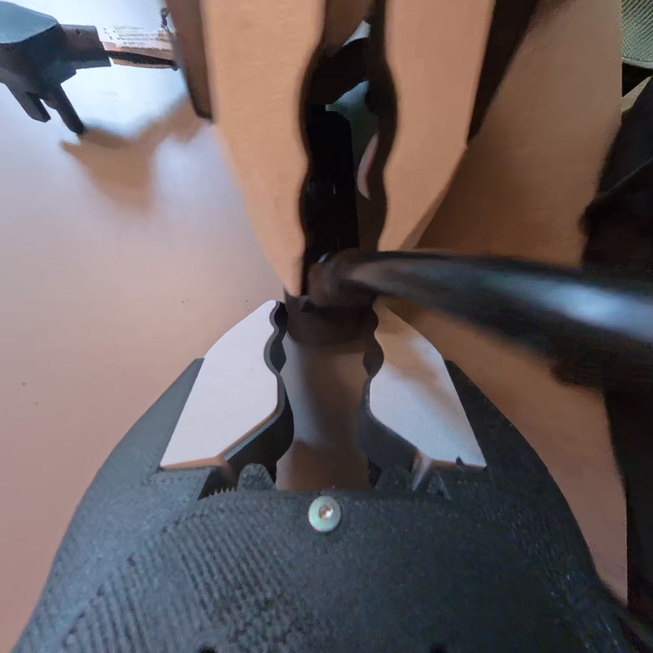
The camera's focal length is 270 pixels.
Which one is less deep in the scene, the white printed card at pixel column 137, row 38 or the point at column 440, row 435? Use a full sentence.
In this photo, of the white printed card at pixel column 137, row 38 and the point at column 440, row 435, the one closer to the camera is the point at column 440, row 435.
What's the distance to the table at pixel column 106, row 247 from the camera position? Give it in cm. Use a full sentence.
The table at pixel column 106, row 247 has a depth from the camera of 15.2 centimeters.
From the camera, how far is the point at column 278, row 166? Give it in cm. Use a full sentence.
The point at column 278, row 166 has a depth from the camera of 7.6 centimeters.
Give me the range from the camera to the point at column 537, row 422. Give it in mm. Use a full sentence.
The z-distance from the camera to the point at column 537, row 422 is 158 millimeters.
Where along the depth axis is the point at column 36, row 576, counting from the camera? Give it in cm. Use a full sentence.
The depth of the point at column 36, row 576 is 13.6 centimeters.
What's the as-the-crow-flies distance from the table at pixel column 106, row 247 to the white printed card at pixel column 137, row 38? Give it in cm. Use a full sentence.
The distance separating the table at pixel column 106, row 247 and the white printed card at pixel column 137, row 38 is roughly 10.5 centimeters.
